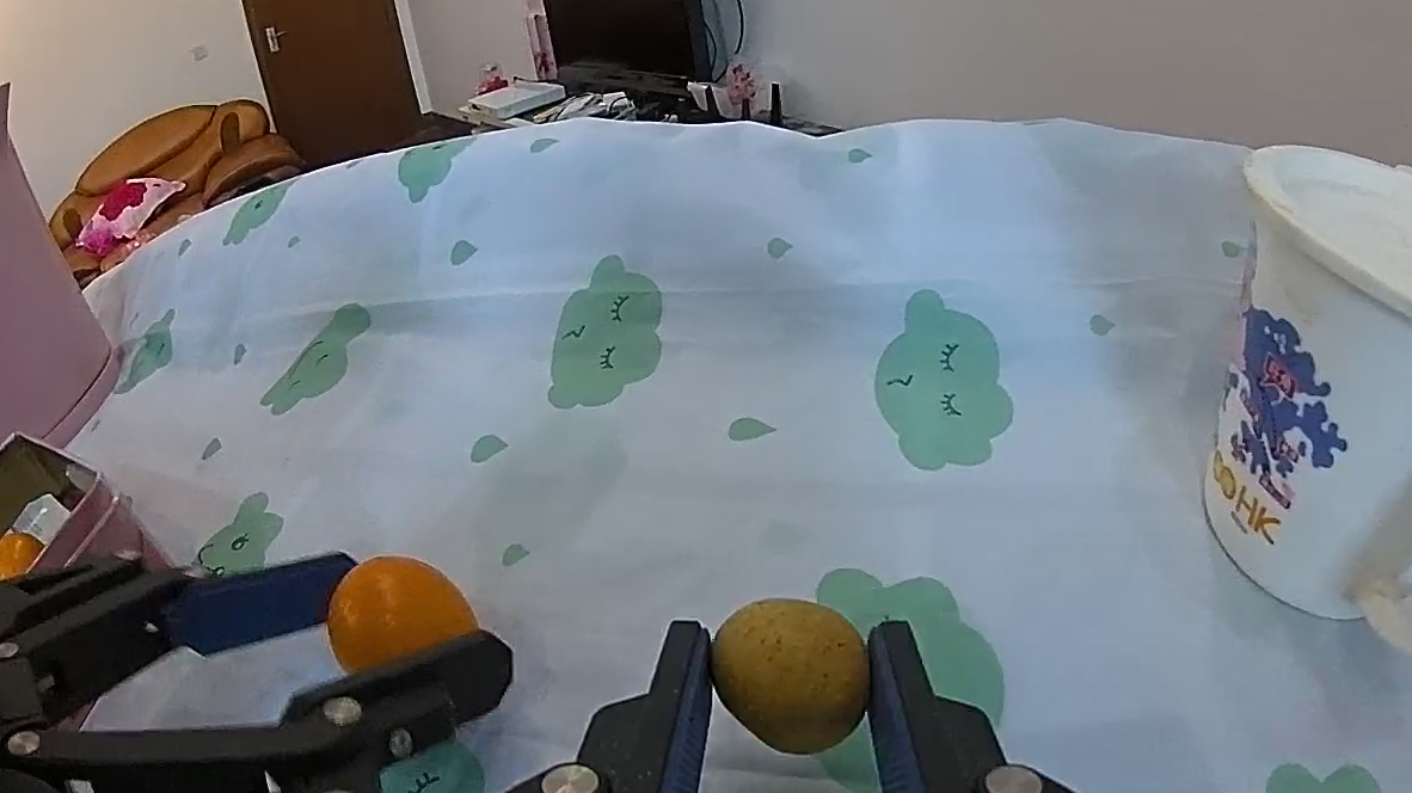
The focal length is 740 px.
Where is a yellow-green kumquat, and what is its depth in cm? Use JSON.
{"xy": [793, 675], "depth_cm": 10.9}
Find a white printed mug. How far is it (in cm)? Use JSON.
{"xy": [1373, 434], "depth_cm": 11.5}
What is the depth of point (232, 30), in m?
2.605
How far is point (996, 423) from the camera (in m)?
0.218
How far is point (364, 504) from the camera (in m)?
0.213
